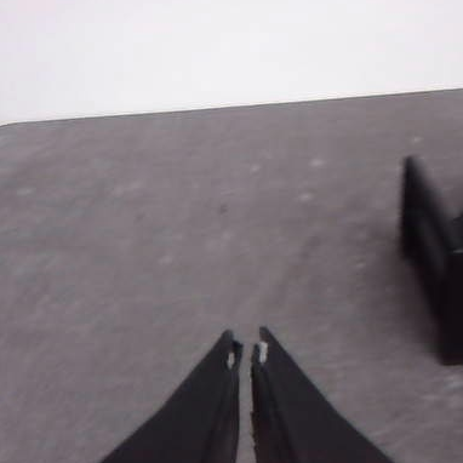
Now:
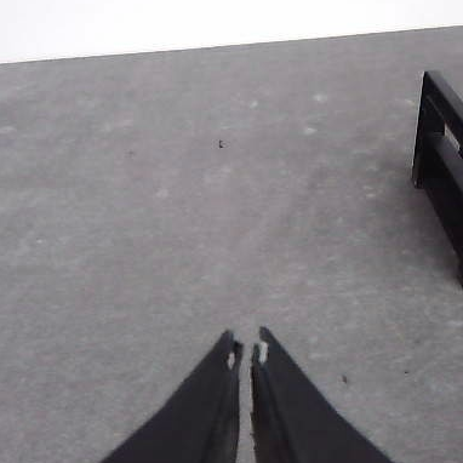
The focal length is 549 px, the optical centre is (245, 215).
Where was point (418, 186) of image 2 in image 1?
[404, 256]
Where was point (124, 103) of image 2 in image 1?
[135, 165]
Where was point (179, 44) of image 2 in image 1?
[189, 105]
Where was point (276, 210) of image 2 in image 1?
[272, 278]
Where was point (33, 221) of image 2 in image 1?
[48, 285]
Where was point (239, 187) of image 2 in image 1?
[239, 254]
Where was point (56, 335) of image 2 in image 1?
[67, 400]
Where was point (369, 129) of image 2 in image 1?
[361, 196]
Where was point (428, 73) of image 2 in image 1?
[410, 156]
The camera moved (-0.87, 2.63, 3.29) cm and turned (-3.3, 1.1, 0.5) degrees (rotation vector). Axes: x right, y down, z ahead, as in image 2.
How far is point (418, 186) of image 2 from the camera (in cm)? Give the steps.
Same point in image 1: (404, 256)
Lens distortion: small
Corrected for the turn = (404, 256) rotated by (3.3, -1.1, -0.5) degrees = (392, 223)
Shift in y = 223 - 186 = 37 px
Pixels from centre = 223 - 215 = 8 px
Depth = (focal length · move down - pixels from centre · move ahead) / shift = (549 · 2.63 - 8 · 3.29) / 37 = (1443.87 - 26.32) / 37 = 1417.55 / 37 = 38.3 cm
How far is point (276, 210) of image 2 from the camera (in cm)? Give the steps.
Same point in image 1: (272, 278)
Lens distortion: small
Corrected for the turn = (272, 278) rotated by (3.3, -1.1, -0.5) degrees = (262, 246)
Shift in y = 246 - 210 = 36 px
Pixels from centre = 246 - 215 = 31 px
Depth = (focal length · move down - pixels from centre · move ahead) / shift = (549 · 2.63 - 31 · 3.29) / 36 = (1443.87 - 101.99) / 36 = 1341.88 / 36 = 37.3 cm
